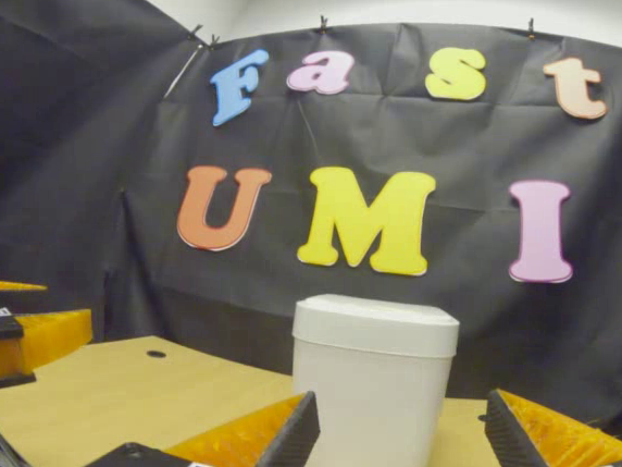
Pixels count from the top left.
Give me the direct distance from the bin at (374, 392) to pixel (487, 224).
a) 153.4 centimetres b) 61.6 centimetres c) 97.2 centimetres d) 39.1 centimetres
b

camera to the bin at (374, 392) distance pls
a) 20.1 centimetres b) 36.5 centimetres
b

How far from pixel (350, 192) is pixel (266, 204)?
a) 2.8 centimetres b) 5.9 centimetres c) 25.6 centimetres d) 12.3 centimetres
c

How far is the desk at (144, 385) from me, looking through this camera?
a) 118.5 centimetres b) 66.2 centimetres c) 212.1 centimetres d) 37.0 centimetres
b

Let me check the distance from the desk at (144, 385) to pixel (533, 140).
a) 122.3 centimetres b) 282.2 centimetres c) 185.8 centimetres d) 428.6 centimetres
a

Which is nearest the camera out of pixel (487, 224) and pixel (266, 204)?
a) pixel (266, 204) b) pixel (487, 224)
b

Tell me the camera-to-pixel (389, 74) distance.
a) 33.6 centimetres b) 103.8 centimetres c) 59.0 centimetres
b

